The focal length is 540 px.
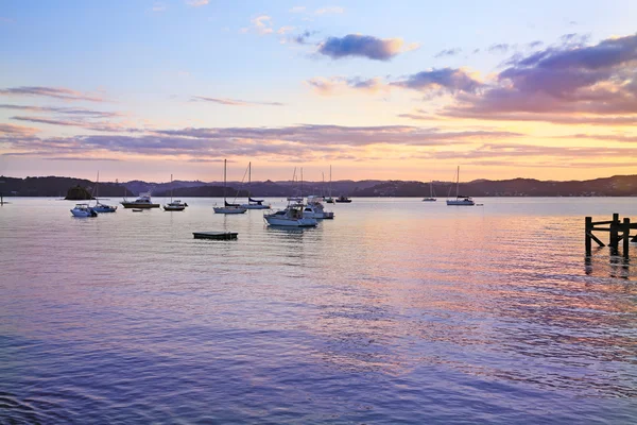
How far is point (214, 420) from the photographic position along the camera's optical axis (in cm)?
1280

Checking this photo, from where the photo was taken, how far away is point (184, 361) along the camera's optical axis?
1747 cm

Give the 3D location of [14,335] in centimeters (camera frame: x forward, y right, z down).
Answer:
(2058, -1152, 465)

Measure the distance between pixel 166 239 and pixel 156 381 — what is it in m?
56.0

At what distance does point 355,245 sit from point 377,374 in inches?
1836

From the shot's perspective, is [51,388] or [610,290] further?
[610,290]

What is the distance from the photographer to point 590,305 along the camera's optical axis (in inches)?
1080

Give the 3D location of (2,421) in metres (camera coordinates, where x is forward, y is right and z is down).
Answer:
(12.43, -7.23, 4.77)

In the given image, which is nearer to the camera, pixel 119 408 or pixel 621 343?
pixel 119 408

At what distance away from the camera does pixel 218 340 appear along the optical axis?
65.9ft

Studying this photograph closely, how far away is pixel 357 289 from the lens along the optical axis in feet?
106

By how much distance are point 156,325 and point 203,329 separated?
2.24 metres

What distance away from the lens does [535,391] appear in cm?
1493

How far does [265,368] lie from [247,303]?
1063 cm

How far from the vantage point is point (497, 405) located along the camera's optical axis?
13938 mm

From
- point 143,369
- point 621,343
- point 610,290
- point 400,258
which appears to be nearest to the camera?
point 143,369

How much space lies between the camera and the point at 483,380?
1580cm

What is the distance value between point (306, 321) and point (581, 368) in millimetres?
10824

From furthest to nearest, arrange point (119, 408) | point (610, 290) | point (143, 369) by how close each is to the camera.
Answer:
point (610, 290) → point (143, 369) → point (119, 408)

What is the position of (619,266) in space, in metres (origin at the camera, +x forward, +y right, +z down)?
(44.19, 24.48, 4.36)

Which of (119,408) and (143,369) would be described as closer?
(119,408)

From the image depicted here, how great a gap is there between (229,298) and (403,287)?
10.8 meters

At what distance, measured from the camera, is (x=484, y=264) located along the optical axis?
4547cm
